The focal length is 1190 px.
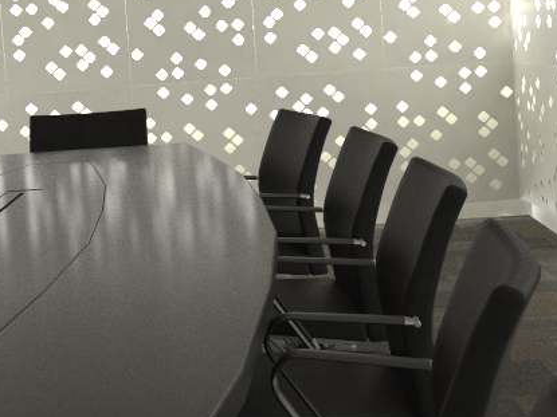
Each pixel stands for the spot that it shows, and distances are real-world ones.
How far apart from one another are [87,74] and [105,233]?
3382 millimetres

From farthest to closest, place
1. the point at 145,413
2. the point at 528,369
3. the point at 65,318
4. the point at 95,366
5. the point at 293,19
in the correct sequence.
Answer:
the point at 293,19, the point at 528,369, the point at 65,318, the point at 95,366, the point at 145,413

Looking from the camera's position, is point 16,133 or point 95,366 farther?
point 16,133

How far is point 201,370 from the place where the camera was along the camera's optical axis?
54.1 inches

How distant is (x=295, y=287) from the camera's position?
294 cm

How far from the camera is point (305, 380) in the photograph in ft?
7.24

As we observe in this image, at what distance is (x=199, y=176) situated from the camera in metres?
3.02

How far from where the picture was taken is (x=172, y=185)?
2.88m

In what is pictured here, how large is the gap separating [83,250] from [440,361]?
75 centimetres

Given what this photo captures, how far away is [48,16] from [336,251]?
2.96 m

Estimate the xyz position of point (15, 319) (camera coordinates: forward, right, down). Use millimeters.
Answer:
(1652, -367, 155)

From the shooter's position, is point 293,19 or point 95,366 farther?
point 293,19

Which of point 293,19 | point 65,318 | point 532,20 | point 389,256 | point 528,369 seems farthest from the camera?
point 293,19

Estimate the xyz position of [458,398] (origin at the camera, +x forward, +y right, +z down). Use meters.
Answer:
(1.29, 0.19, 0.20)

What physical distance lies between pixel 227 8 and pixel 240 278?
12.6 ft

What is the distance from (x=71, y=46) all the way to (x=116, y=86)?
0.93ft

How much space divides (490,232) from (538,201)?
3930mm

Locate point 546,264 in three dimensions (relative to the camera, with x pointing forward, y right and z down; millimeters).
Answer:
(4785, 1041, 214)

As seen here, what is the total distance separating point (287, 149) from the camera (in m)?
3.59

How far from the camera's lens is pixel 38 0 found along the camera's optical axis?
18.1 feet

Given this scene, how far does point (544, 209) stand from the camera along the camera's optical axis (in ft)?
17.6

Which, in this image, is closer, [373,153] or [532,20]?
[373,153]

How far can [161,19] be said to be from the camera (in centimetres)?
553
